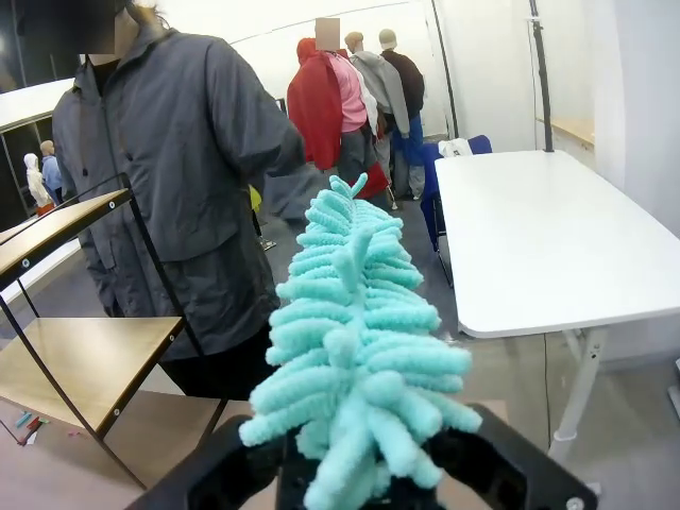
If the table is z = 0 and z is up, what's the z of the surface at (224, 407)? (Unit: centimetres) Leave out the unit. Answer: 0.0
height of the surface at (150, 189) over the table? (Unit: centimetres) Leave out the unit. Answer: 30.6
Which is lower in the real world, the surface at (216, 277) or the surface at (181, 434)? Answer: surface at (181, 434)
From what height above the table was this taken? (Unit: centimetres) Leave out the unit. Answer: 39.4
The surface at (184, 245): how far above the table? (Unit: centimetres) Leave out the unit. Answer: 20.1
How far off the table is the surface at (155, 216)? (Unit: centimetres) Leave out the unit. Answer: 26.3
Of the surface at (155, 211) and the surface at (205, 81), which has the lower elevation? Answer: surface at (155, 211)
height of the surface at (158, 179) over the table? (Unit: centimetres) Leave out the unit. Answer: 31.9
